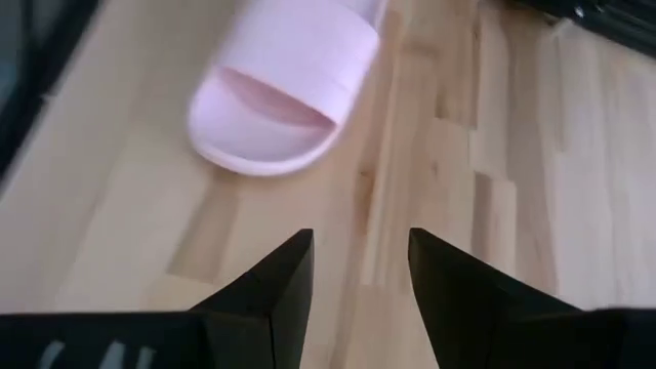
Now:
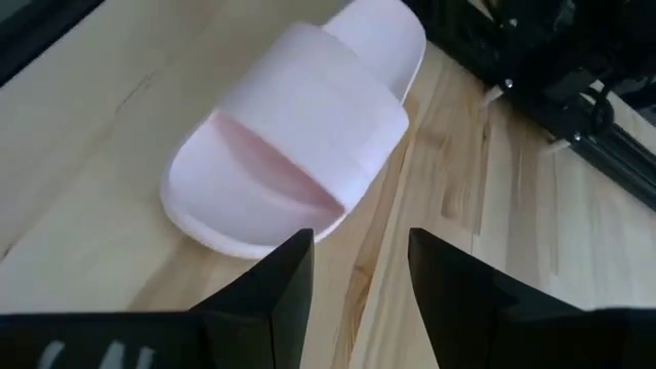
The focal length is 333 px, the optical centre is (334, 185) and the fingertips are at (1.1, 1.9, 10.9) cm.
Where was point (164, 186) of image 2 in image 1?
[190, 131]
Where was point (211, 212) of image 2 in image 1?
[230, 144]
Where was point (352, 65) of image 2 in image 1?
[320, 6]
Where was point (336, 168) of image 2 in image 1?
[322, 92]
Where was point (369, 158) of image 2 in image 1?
[347, 76]
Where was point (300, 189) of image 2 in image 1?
[297, 114]
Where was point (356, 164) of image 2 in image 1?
[337, 85]
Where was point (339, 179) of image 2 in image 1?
[326, 101]
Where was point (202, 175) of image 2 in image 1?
[217, 118]
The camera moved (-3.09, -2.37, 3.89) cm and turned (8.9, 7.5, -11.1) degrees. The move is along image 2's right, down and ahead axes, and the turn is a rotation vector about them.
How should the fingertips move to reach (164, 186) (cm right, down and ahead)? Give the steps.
In image 1: (190, 131)
Lens distortion: small
Without the rotation = (190, 131) rotated by (-8.9, -7.5, 11.1) degrees = (148, 149)
Parallax in y = 149 − 186 = -37 px
Pixels from centre = 149 − 185 = -36 px
Depth = (focal length × move down − pixels from centre × move ahead) / parallax = (333 × (-2.37) − (-36) × 3.89) / (-37) = (-789.21 − (-140.04)) / (-37) = -649.17 / (-37) = 17.5 cm
Right of the camera = (x − centre x) × depth / focal length = (164 − 334) × 17.5 / 333 = -8.9 cm
Down from the camera = (y − centre y) × depth / focal length = (186 − 185) × 17.5 / 333 = 0.1 cm
Offset = (right, down, depth) − fingertips = (-8.9, 0.1, 17.5) − (1.1, 1.9, 10.9) = (-10.0, -1.8, 6.6) cm
Between the fingers? no
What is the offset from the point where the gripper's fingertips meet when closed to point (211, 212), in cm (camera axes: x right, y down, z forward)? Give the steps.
In image 1: (230, 144)
Lens distortion: small
Without the rotation = (230, 144) rotated by (-8.9, -7.5, 11.1) degrees = (187, 171)
Parallax in y = 171 − 212 = -41 px
Pixels from centre = 171 − 185 = -14 px
Depth = (focal length × move down − pixels from centre × move ahead) / parallax = (333 × (-2.37) − (-14) × 3.89) / (-41) = (-789.21 − (-54.46)) / (-41) = -734.75 / (-41) = 17.9 cm
Right of the camera = (x − centre x) × depth / focal length = (211 − 334) × 17.9 / 333 = -6.6 cm
Down from the camera = (y − centre y) × depth / focal length = (212 − 185) × 17.9 / 333 = 1.5 cm
Offset = (right, down, depth) − fingertips = (-6.6, 1.5, 17.9) − (1.1, 1.9, 10.9) = (-7.7, -0.4, 7.0) cm
Between the fingers? no
